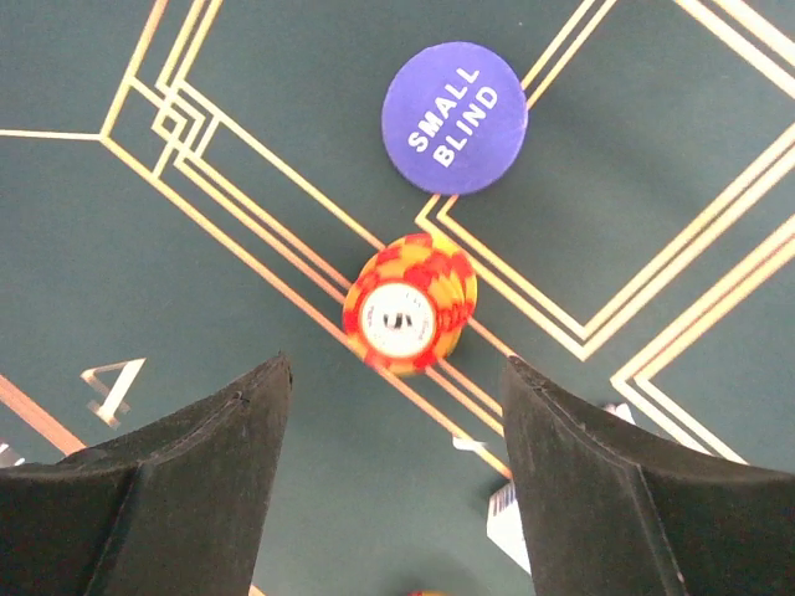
Am I right that the purple disc @ (454, 117) is wider than 0.91 inches? Yes or no?
yes
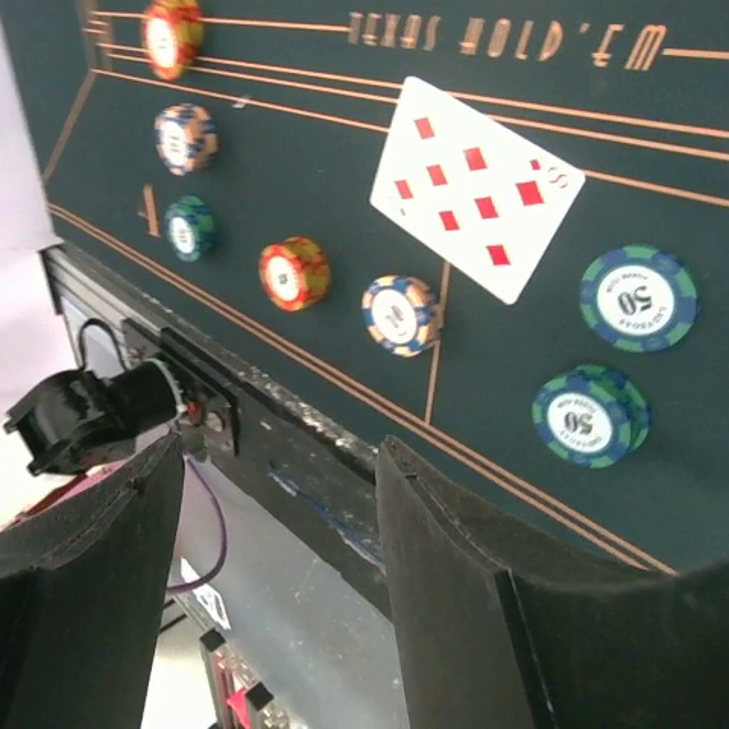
Am I right that the card @ (480, 193) is wider than 3.8 inches? Yes or no?
no
